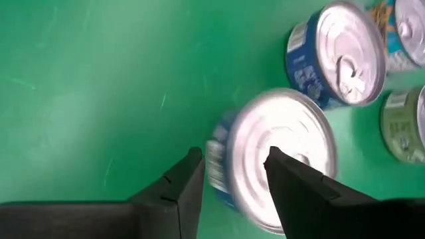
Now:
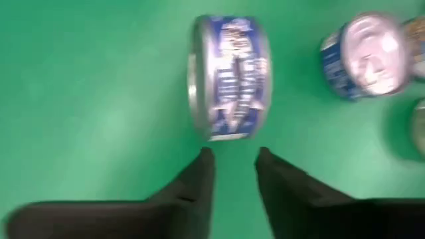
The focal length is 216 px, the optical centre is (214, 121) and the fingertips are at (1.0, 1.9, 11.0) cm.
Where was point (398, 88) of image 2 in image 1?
[373, 95]
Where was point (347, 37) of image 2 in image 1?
[317, 34]
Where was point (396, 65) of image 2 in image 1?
[371, 67]
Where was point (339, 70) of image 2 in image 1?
[311, 79]
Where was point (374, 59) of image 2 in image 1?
[348, 61]
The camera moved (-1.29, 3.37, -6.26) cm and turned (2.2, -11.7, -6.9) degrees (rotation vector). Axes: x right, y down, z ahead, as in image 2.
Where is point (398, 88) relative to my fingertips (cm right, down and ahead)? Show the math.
Same point in image 1: (373, 95)
Lens distortion: small
With the camera's turn undone = (373, 95) rotated by (-2.2, 11.7, 6.9) degrees = (456, 125)
Parallax in x = 456 - 398 = 58 px
Pixels from centre = 456 - 214 = 242 px
Depth = (focal length * move right - pixels from centre * move ahead) / parallax = (216 * (-1.29) - 242 * (-6.26)) / 58 = (-278.64 - (-1514.92)) / 58 = 1236.28 / 58 = 21.3 cm
Right of the camera ≈ 18.4 cm
Down from the camera ≈ -3.3 cm
From the fingertips = (right, down, depth) - fingertips = (18.4, -3.3, 21.3) - (1.0, 1.9, 11.0) = (17.4, -5.2, 10.3) cm
Between the fingers? no
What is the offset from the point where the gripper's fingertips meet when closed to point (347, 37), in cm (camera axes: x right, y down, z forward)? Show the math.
Same point in image 1: (317, 34)
Lens distortion: small
With the camera's turn undone = (317, 34) rotated by (-2.2, 11.7, 6.9) degrees = (387, 50)
Parallax in x = 387 - 347 = 40 px
Pixels from centre = 387 - 214 = 173 px
Depth = (focal length * move right - pixels from centre * move ahead) / parallax = (216 * (-1.29) - 173 * (-6.26)) / 40 = (-278.64 - (-1082.98)) / 40 = 804.34 / 40 = 20.1 cm
Right of the camera ≈ 12.6 cm
Down from the camera ≈ -7.9 cm
From the fingertips = (right, down, depth) - fingertips = (12.6, -7.9, 20.1) - (1.0, 1.9, 11.0) = (11.6, -9.8, 9.1) cm
Between the fingers? no
